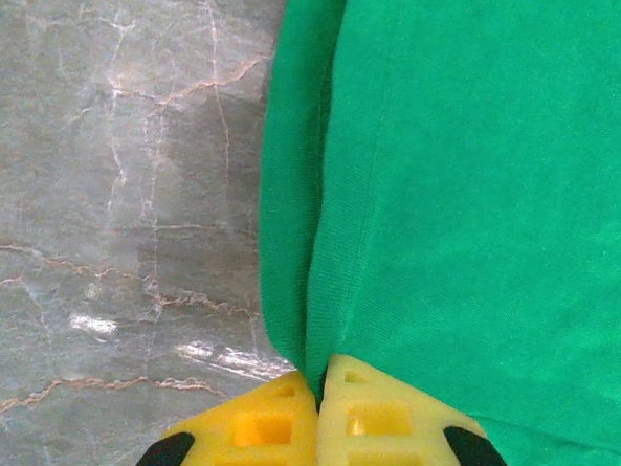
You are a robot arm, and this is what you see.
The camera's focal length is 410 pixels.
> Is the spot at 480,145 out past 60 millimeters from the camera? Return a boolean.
true
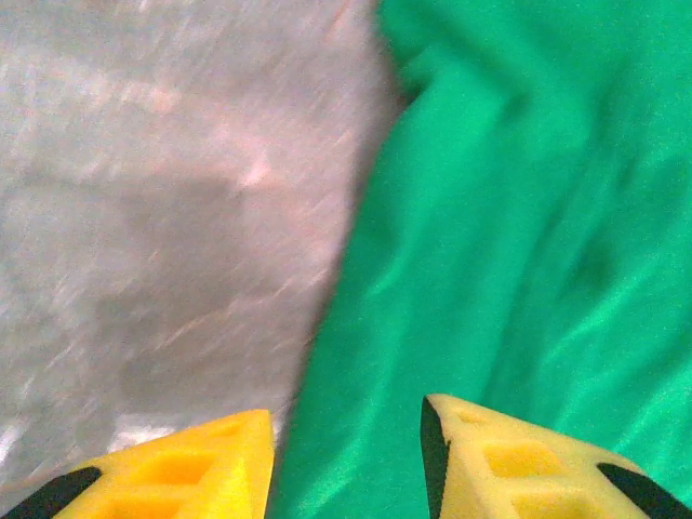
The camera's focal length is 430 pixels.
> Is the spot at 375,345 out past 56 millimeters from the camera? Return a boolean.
true
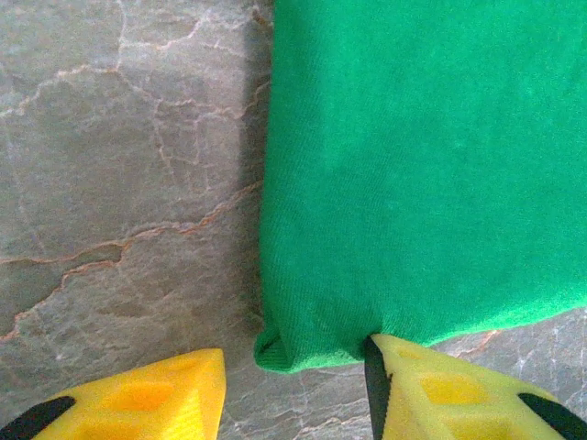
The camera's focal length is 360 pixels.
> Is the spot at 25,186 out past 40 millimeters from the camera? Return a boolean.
true
